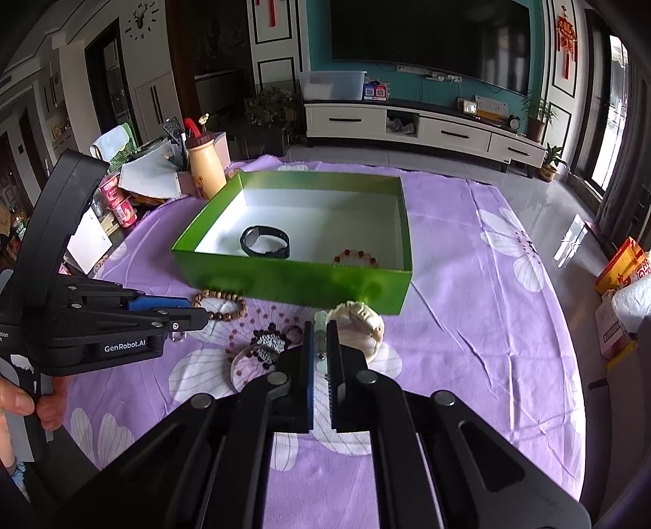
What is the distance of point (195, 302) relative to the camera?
288mm

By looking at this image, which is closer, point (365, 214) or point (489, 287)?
point (489, 287)

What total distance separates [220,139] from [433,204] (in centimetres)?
52.1

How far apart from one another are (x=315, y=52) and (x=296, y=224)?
196.2 cm

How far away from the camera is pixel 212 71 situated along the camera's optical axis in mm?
2577

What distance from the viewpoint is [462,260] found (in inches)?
12.91

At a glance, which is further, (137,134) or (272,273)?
(137,134)

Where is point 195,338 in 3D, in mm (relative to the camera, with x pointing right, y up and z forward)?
(-150, -87, 262)

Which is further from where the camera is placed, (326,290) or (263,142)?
(263,142)

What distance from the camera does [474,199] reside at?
450 millimetres

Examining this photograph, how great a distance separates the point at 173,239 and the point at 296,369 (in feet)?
1.372

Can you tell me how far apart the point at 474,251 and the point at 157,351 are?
408 millimetres

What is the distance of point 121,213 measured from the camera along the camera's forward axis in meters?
0.430

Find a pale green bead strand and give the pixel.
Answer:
[320,322]

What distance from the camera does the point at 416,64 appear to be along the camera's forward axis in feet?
4.436

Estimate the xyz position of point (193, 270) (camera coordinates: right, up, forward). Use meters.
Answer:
(-0.159, -0.007, 0.285)

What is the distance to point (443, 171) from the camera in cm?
153.3

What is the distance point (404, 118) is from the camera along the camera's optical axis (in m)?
1.609
